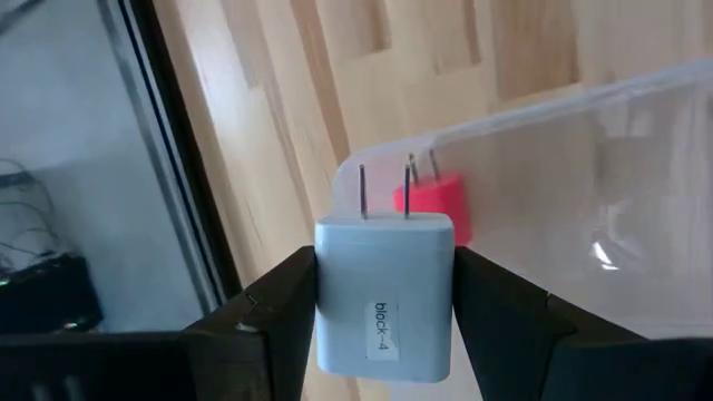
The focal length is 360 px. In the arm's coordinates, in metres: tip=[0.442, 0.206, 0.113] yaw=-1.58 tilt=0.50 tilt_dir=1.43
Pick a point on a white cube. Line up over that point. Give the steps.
White cube: pixel (386, 292)
Spot straight below the gripper: (392, 266)
Gap right in the image: about 0.004 m
Gap up in the image: about 0.000 m
Image right, in the arm's axes = (cos(yaw), sin(yaw)) = (cos(-1.58), sin(-1.58)) = (-0.009, -1.000)
Image up, in the arm's axes = (-sin(yaw), cos(yaw)) = (1.000, -0.009)
Move = gap right * image right + gap up * image up = 0.004 * (-0.009, -1.000) + 0.000 * (1.000, -0.009) = (0.000, -0.004) m
Target = tip + move = (0.442, 0.206) + (0.000, -0.004) = (0.442, 0.202) m
Length of the move = sqrt(0.000^2 + (-0.004)^2) = 0.004 m
Lined up already (within 0.02 m)? 0.004 < 0.02, so yes
